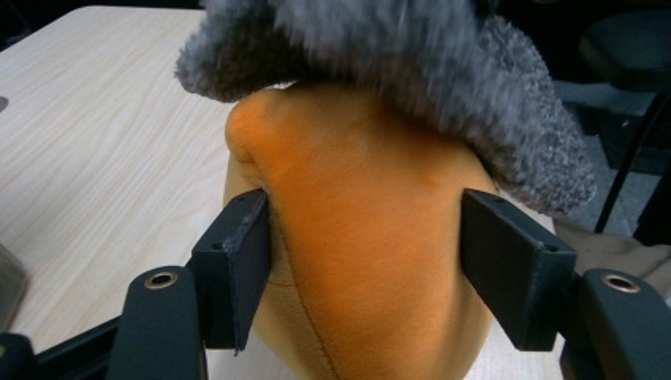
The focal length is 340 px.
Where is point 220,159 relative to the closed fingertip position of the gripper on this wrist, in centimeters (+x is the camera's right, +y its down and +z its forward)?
(-10.2, -3.2, 16.3)

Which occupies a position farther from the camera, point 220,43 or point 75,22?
point 75,22

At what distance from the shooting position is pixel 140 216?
242mm

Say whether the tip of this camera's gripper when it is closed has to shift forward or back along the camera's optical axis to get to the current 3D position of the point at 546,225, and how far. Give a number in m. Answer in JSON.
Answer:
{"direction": "forward", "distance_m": 0.111}

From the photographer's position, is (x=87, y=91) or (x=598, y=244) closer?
(x=598, y=244)

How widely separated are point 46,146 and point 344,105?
0.329 m

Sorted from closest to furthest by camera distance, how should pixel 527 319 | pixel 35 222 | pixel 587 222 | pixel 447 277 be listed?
pixel 527 319 → pixel 447 277 → pixel 35 222 → pixel 587 222

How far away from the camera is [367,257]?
0.312ft

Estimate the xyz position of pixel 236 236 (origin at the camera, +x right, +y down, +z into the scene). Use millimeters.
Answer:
(-20, 10, 70)

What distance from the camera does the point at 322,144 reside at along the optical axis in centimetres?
9.1

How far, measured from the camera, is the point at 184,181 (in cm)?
26.2

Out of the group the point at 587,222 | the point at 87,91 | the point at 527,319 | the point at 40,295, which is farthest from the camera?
the point at 587,222

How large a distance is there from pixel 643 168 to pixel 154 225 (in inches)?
55.95

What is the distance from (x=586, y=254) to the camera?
0.992 feet

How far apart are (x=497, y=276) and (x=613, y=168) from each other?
135.6 centimetres

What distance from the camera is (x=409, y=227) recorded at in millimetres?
100

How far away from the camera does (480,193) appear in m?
0.094

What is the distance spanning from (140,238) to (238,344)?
0.639ft

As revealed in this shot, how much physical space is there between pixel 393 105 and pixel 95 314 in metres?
0.210

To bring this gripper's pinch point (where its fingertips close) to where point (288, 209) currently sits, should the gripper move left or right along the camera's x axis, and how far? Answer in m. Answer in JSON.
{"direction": "left", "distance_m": 0.021}

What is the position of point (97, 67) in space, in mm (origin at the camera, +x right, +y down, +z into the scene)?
(-267, -138, 382)

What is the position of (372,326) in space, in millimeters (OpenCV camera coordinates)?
(9, 32, 80)

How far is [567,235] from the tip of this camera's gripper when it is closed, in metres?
0.298

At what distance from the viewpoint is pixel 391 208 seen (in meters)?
0.101

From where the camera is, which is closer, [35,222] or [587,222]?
[35,222]

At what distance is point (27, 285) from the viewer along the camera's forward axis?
0.211 m

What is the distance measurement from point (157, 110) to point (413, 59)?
1.010ft
